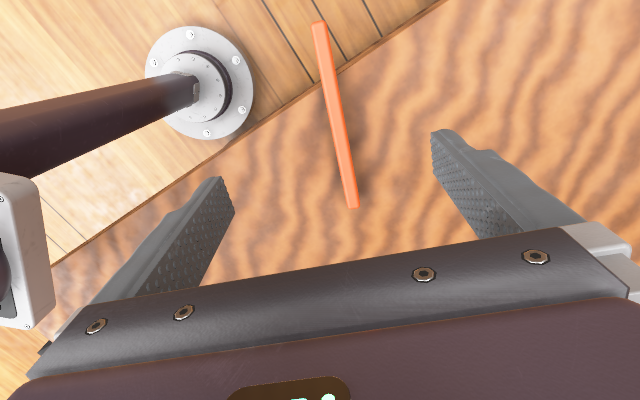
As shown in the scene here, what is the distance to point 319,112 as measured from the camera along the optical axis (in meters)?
0.343

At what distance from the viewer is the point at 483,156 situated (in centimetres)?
13.3

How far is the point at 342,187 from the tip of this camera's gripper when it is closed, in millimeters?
192

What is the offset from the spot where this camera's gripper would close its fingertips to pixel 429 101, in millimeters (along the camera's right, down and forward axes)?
(102, -82, 149)

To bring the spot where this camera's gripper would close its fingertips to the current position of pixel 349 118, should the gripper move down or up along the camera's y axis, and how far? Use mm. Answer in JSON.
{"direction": "up", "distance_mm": 68}

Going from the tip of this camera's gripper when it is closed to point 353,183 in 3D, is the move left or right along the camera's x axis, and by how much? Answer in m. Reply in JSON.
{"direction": "right", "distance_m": 0.030}

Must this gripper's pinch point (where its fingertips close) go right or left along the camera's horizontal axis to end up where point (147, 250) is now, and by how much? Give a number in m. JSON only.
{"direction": "left", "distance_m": 0.067}

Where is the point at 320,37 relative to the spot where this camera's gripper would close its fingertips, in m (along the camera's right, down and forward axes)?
(-0.003, -0.124, 0.107)

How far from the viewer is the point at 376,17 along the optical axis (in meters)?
1.071

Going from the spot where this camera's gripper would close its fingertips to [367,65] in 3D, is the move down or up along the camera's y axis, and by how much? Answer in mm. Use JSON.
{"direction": "up", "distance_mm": 112}

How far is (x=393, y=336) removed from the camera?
5.5cm

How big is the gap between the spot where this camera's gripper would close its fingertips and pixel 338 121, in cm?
15.0

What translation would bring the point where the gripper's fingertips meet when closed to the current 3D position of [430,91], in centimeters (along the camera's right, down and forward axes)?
(10.2, -9.0, 14.5)

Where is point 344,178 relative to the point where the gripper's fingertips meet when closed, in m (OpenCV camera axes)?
(0.021, -0.008, 0.161)

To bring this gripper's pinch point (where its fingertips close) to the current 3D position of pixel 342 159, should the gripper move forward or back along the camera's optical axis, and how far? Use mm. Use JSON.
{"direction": "forward", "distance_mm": 152}

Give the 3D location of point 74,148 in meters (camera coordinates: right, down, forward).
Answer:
(-0.404, -0.085, 0.568)

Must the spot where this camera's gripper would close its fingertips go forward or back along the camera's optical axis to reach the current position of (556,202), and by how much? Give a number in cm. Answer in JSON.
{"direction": "back", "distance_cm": 8.9}

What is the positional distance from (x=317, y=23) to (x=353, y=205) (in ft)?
0.566
